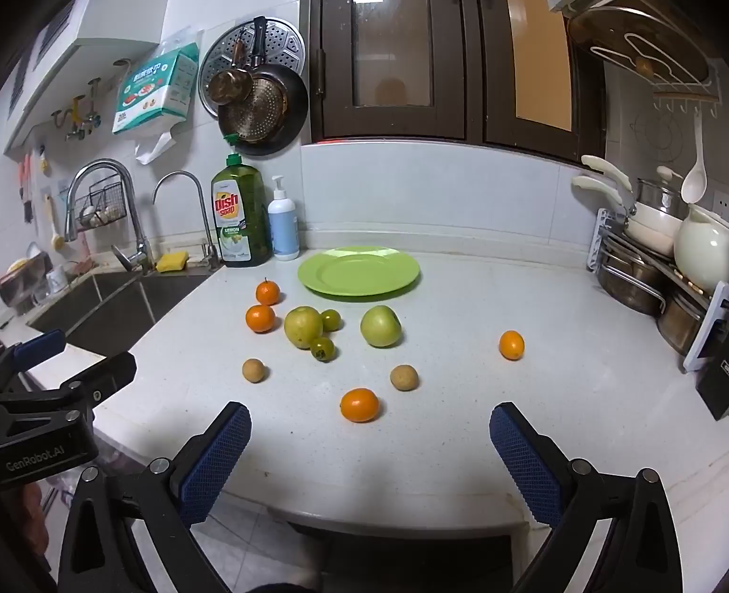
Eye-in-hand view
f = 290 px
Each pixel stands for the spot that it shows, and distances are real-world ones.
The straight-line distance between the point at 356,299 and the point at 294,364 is 17.1 cm.
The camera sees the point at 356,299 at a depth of 47.0 cm.
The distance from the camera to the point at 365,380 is 30.7 cm.
